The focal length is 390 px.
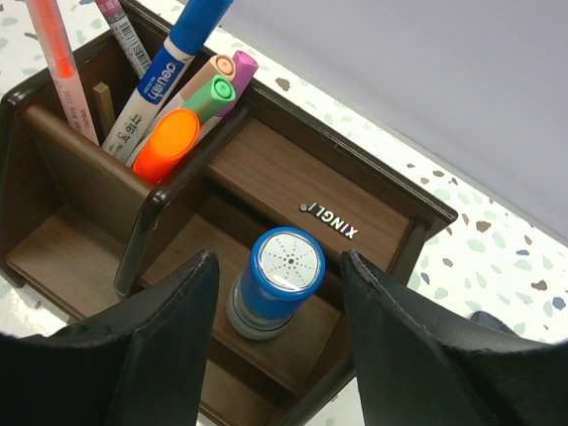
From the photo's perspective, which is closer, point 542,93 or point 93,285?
point 93,285

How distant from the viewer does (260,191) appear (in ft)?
0.579

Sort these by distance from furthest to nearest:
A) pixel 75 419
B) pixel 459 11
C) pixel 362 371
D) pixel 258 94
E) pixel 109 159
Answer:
pixel 459 11 > pixel 258 94 > pixel 109 159 > pixel 362 371 > pixel 75 419

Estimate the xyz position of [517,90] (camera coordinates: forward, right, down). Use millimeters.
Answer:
(351, 212, -111)

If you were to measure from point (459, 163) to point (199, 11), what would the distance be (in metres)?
0.355

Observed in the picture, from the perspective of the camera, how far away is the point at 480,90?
1.205 ft

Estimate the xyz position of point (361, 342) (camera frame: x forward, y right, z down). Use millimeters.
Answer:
(113, 22, 37)

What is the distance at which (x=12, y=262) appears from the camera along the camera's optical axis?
8.31 inches

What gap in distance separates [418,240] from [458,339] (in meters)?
0.118

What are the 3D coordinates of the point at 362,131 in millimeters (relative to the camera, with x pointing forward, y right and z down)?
(407, 81, -85)

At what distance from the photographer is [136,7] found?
193 mm

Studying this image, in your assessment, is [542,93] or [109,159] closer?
[109,159]

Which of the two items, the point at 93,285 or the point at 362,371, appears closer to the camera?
the point at 362,371

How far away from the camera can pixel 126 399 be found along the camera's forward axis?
64 millimetres

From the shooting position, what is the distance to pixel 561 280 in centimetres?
38.0

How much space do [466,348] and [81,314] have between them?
0.677 ft

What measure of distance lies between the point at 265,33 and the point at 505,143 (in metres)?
0.280

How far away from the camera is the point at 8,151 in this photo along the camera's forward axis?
0.569ft

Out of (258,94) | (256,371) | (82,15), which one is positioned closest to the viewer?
(258,94)

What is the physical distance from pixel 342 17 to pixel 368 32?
30mm

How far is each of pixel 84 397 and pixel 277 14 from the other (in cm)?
43.0

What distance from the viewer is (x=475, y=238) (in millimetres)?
375

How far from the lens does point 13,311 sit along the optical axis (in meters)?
0.239
